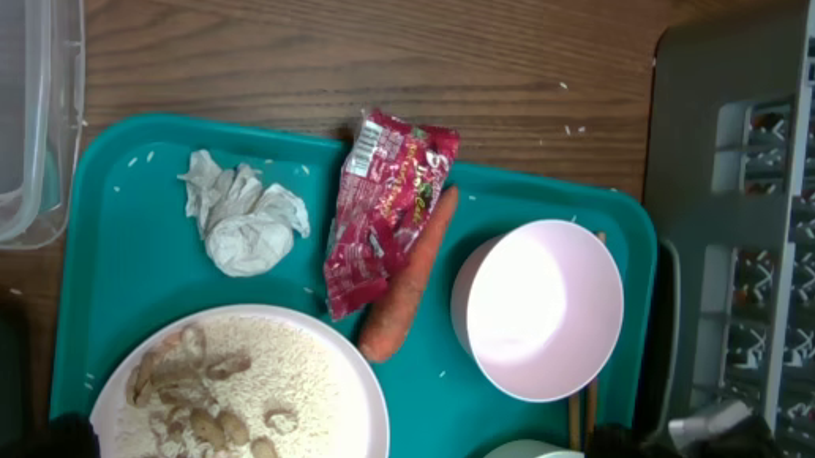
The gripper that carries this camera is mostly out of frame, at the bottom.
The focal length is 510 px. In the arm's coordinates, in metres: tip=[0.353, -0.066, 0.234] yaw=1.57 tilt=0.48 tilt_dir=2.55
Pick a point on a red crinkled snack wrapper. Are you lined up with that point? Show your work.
Red crinkled snack wrapper: at (401, 155)
Where the gripper would land: (234, 289)
Gap right in the picture: about 0.099 m
Gap up in the picture: about 0.084 m
Picture right, in the arm's axes = (cos(yaw), sin(yaw)) = (cos(1.57), sin(1.57)) = (0.001, 1.000)
Picture up, in the arm's axes = (-sin(yaw), cos(yaw)) = (-1.000, 0.001)
Move = gap right * picture right + gap up * picture up = 0.099 * (0.001, 1.000) + 0.084 * (-1.000, 0.001) = (-0.084, 0.099) m
Target = tip + move = (0.353, -0.066) + (-0.084, 0.099) = (0.269, 0.033) m
Distance to move = sqrt((-0.084)^2 + 0.099^2) = 0.130 m
Lined up (within 0.02 m)? 0.130 >= 0.02, so no
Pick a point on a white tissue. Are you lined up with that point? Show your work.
White tissue: at (248, 217)
Where the gripper would land: (234, 289)
Gap right in the picture: about 0.006 m
Gap up in the picture: about 0.045 m
Picture right, in the arm's axes = (cos(yaw), sin(yaw)) = (cos(1.57), sin(1.57)) = (0.001, 1.000)
Picture up, in the arm's axes = (-sin(yaw), cos(yaw)) = (-1.000, 0.001)
Move = gap right * picture right + gap up * picture up = 0.006 * (0.001, 1.000) + 0.045 * (-1.000, 0.001) = (-0.045, 0.006) m
Target = tip + move = (0.353, -0.066) + (-0.045, 0.006) = (0.308, -0.060) m
Distance to move = sqrt((-0.045)^2 + 0.006^2) = 0.045 m
Lined up (within 0.02 m)? 0.045 >= 0.02, so no
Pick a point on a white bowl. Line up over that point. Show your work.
White bowl: at (536, 304)
Where the gripper would land: (234, 289)
Gap right in the picture: about 0.219 m
Gap up in the picture: about -0.016 m
Picture right, in the arm's axes = (cos(yaw), sin(yaw)) = (cos(1.57), sin(1.57)) = (0.001, 1.000)
Picture up, in the arm's axes = (-sin(yaw), cos(yaw)) = (-1.000, 0.001)
Move = gap right * picture right + gap up * picture up = 0.219 * (0.001, 1.000) + (-0.016) * (-1.000, 0.001) = (0.016, 0.219) m
Target = tip + move = (0.353, -0.066) + (0.016, 0.219) = (0.369, 0.153) m
Distance to move = sqrt(0.016^2 + 0.219^2) = 0.220 m
Already lined up (within 0.02 m)? 0.220 >= 0.02, so no
